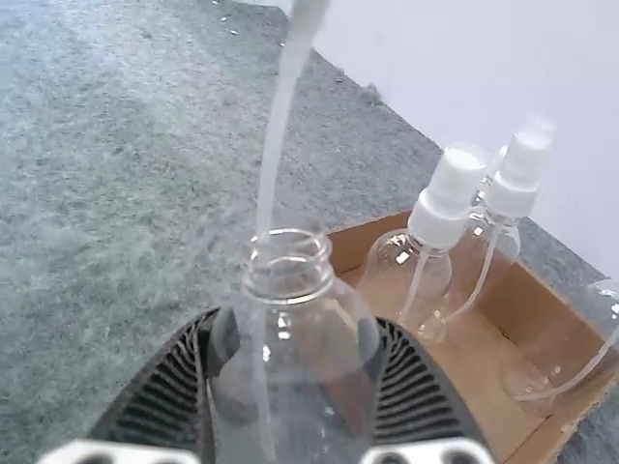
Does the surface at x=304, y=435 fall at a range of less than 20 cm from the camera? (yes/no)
Yes.
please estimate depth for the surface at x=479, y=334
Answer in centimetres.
About 35.6 cm.
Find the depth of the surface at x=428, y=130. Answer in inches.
About 23.9 in.
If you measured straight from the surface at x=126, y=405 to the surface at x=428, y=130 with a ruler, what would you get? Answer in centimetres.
About 58.6 cm.
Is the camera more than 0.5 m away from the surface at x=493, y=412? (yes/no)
No.
